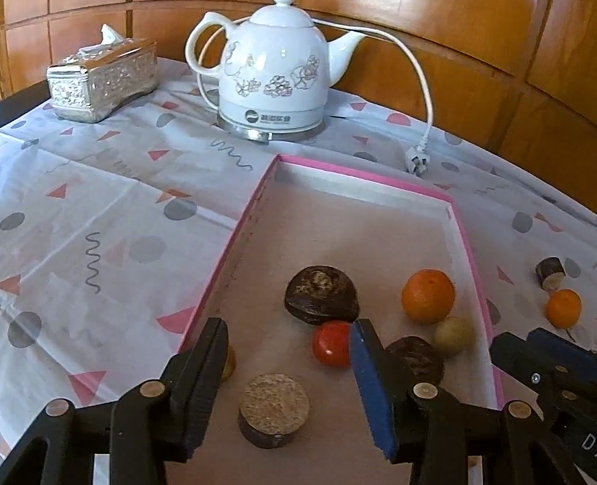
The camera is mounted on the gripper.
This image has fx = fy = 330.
**How far is the point at column 215, row 374 from where the picture was taken? Answer in centimeters.**
9.1 centimetres

**How far does the point at column 399, row 267 lie from the point of view of this shot? Answer in centimeters.**
26.4 centimetres

**Looking at this photo, what's the depth of the point at column 322, row 108? Answer in centimeters.**
41.8 centimetres

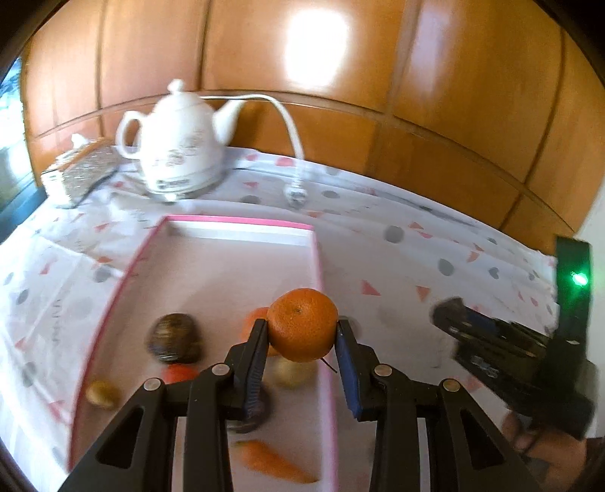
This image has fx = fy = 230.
**How far is the point at column 478, row 348 from where the picture was taken? Answer in centimeters.**
10.3 centimetres

**How far does the point at column 372, row 346 lie from the point of view of this shot? Answer in centimeters.**
20.1 centimetres

**Looking at this photo, what's the depth of the point at column 415, row 150? Answer in centimeters.**
37.5 centimetres

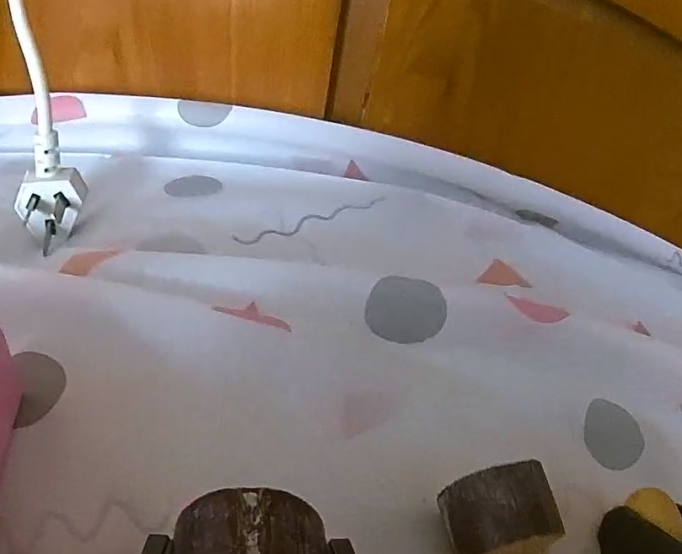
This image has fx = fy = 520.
**How far is the point at column 344, row 254 from where the picture was taken? Answer in centimeters.**
23.3 centimetres

**How far does the point at column 265, row 217 lie from the point of view of this shot? Answer in centimeters.**
24.7 centimetres

**Looking at this photo, what's the depth of the point at column 224, row 160? Answer in centimeters.**
29.1 centimetres

